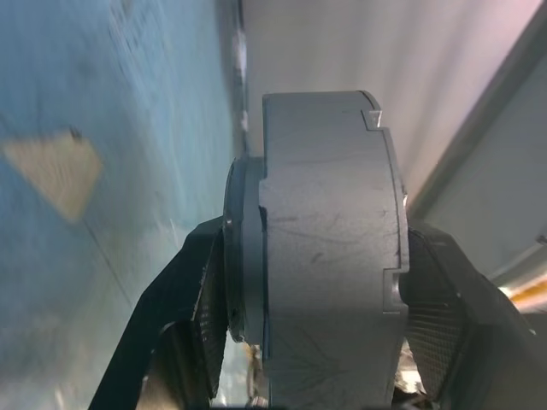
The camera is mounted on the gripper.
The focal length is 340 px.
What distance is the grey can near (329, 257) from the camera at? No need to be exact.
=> 0.07m.
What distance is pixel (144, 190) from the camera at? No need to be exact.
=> 0.14m.
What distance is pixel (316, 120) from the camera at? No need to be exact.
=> 0.09m.
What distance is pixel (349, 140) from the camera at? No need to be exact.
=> 0.08m.
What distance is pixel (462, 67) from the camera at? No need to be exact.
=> 0.66m.
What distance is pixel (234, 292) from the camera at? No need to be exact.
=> 0.08m.
